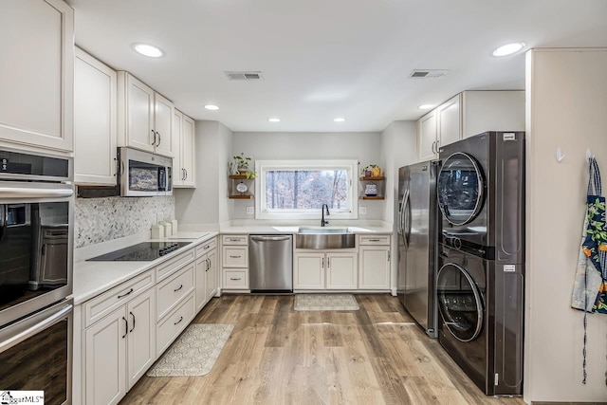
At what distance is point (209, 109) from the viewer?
3.49 metres

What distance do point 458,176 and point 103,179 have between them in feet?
8.94

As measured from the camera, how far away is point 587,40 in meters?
1.92

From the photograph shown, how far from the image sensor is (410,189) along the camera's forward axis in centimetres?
339

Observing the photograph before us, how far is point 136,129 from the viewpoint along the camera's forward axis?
8.38ft

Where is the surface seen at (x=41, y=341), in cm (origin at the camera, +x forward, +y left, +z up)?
(135, 117, -62)

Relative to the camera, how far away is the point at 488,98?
2873 millimetres

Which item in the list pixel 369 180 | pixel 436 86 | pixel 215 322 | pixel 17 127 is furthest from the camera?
pixel 369 180

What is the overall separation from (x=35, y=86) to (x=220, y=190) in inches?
110

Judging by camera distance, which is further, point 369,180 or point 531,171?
point 369,180

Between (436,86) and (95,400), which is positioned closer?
(95,400)

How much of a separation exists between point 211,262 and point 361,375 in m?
2.24

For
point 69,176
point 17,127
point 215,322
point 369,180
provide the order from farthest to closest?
1. point 369,180
2. point 215,322
3. point 69,176
4. point 17,127

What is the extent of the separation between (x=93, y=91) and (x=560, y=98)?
3177 mm

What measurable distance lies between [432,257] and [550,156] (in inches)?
52.2

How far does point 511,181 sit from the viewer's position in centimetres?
205

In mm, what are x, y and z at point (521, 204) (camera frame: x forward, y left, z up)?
(2047, -1480, -13)

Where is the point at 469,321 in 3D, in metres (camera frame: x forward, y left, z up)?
(2.29, -1.27, -0.90)

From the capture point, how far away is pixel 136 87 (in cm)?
254

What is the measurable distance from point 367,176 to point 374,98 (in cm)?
159

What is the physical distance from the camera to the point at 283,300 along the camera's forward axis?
3.99 metres

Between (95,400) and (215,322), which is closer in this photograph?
(95,400)

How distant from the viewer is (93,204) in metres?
2.56
